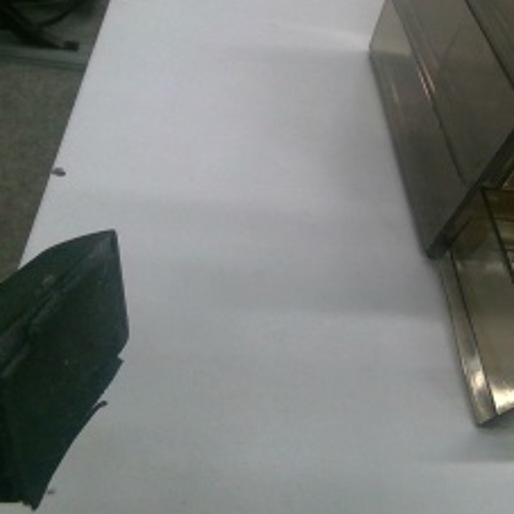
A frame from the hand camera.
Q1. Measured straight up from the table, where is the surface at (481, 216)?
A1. 33 mm

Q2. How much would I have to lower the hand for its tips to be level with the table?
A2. 55 mm

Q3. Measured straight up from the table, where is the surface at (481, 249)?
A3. 27 mm

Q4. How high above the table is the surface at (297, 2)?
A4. 0 mm

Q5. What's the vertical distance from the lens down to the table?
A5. 140 mm

